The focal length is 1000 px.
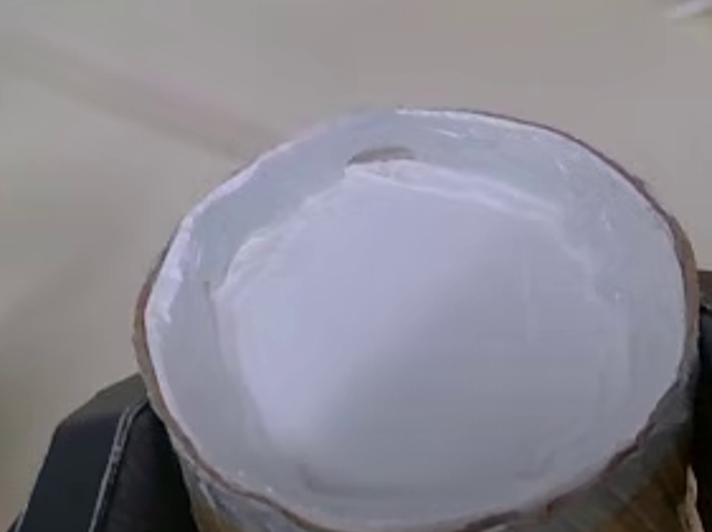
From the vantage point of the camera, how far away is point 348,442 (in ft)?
0.240

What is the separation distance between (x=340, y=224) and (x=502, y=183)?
1.5cm

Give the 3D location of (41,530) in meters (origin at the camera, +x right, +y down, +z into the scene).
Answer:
(-0.022, 0.019, 0.069)

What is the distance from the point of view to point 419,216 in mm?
90

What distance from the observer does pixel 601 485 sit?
0.229 feet

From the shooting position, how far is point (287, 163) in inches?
3.74

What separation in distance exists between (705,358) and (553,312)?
0.012 meters

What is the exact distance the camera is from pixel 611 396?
7.3 cm

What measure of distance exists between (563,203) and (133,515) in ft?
0.146

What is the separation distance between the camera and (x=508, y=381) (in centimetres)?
7.5

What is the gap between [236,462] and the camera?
0.073 meters

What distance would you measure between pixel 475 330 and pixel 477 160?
0.020m

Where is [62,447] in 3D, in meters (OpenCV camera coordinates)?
(-0.024, 0.015, 0.080)

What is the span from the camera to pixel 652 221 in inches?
3.32

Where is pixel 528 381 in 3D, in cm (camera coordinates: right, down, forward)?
(1.3, 0.9, 7.5)

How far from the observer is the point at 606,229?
0.085 meters

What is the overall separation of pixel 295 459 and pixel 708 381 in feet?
0.106

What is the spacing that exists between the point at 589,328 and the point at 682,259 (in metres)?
0.010
